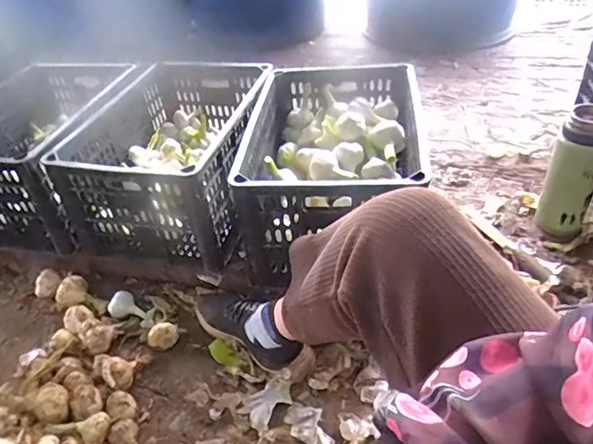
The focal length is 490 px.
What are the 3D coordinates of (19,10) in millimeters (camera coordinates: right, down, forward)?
(-1055, -805, 1859)

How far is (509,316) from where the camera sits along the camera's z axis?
42.3 centimetres

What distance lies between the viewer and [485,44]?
4.592 ft

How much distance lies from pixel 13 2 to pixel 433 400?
210.8 centimetres

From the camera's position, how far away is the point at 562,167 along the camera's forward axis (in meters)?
0.764

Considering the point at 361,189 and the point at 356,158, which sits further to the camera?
the point at 356,158

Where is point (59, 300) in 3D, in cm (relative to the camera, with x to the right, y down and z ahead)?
(-45.3, 15.0, 93.3)

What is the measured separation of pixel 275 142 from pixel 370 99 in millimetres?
217

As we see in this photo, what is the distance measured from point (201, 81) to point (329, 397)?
0.723 metres

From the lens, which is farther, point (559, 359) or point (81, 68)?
point (81, 68)

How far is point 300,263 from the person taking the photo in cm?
68.9

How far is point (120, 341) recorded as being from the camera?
2.840 ft

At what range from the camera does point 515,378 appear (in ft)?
1.136

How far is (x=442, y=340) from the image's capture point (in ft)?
1.432

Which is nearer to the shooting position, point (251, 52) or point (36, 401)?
point (36, 401)

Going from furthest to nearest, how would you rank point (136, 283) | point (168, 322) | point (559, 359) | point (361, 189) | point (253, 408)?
1. point (136, 283)
2. point (168, 322)
3. point (253, 408)
4. point (361, 189)
5. point (559, 359)

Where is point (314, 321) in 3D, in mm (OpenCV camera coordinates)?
(23, 129, 634)

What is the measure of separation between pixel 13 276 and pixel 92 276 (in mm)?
195

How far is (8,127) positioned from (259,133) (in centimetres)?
62.5

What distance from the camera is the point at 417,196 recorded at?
498 mm

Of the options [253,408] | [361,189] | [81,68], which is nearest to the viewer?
[361,189]

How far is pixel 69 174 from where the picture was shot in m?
0.827

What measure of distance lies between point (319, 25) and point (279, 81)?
633 millimetres
